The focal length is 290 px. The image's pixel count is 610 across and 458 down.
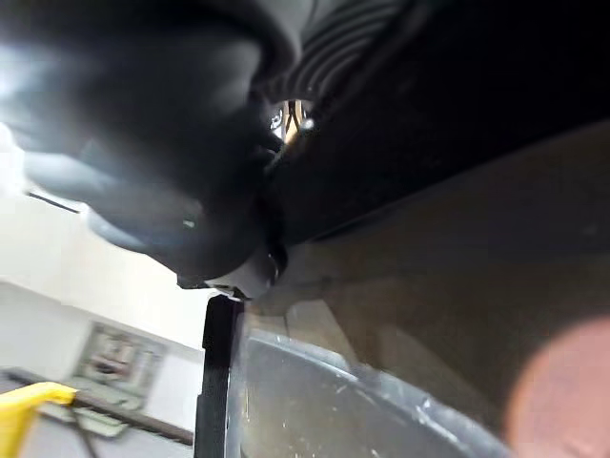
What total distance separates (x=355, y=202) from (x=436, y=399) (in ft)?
0.161

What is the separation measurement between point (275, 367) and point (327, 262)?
6.2cm

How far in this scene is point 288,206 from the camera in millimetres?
77

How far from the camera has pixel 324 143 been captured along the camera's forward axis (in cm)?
6.1

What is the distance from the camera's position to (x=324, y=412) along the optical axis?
9.9cm

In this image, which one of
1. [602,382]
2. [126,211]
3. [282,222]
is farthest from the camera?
[282,222]

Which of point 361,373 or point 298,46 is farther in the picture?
point 361,373

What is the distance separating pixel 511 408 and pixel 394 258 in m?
0.037

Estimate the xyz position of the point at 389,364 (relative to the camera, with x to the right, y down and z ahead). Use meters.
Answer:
(0.025, 0.033, 0.077)

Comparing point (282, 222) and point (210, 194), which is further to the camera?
point (282, 222)

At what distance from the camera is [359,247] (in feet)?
0.275

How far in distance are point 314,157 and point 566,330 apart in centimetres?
5.5

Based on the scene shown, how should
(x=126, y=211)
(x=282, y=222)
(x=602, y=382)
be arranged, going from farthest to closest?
(x=282, y=222) → (x=126, y=211) → (x=602, y=382)

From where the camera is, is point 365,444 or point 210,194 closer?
point 210,194

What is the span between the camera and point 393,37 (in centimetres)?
4.5

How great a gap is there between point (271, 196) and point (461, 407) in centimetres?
6.3

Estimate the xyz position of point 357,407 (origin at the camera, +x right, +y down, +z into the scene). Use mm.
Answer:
(19, 50, 87)

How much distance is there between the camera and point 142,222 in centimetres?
6.5

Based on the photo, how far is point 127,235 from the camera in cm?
6.9

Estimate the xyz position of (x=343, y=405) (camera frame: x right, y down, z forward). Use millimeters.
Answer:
(15, 52, 92)

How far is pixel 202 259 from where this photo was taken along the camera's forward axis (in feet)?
0.260

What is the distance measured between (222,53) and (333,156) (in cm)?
3.1

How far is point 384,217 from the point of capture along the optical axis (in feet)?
0.245
